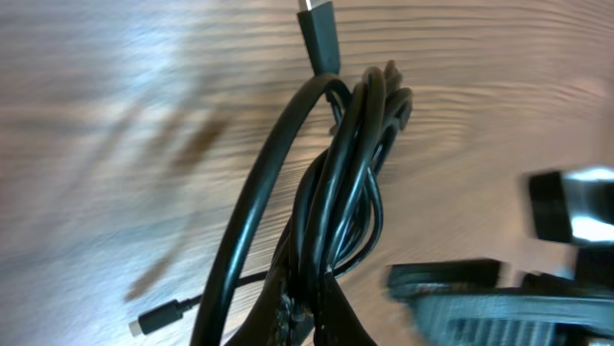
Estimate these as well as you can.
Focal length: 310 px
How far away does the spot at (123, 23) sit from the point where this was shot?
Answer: 15.6 centimeters.
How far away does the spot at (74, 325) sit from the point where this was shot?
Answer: 17.5 centimeters.
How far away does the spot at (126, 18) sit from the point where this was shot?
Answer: 15.6 centimeters.
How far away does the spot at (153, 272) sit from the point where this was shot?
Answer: 19.3 centimeters.
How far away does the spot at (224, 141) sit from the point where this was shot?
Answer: 20.0 centimeters.
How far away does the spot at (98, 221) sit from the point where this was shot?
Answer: 17.0 centimeters.
